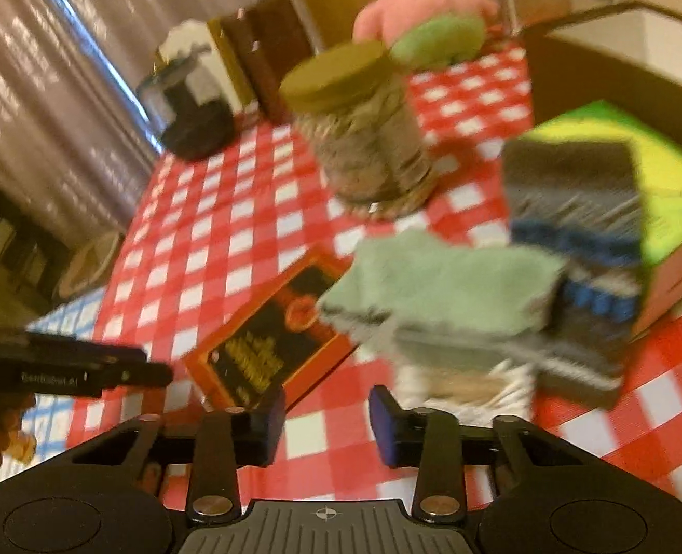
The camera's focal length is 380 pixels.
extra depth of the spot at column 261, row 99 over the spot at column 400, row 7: 8 centimeters
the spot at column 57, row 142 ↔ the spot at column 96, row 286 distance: 72 centimeters
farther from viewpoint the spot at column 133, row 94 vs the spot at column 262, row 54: the spot at column 133, row 94
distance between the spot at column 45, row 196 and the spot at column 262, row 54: 180 centimeters
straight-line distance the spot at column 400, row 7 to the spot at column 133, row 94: 133 centimeters
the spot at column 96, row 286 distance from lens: 157 centimeters
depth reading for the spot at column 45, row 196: 156 centimeters
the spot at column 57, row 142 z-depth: 136 centimeters
